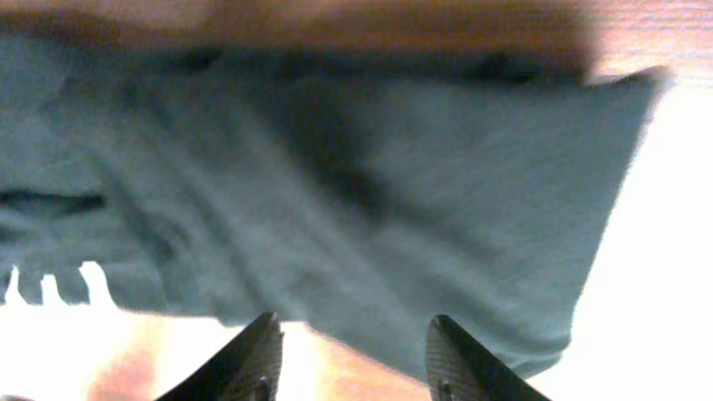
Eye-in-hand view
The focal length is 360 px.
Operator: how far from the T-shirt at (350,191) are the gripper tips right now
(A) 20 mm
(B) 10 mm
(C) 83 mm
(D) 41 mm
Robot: (C) 83 mm
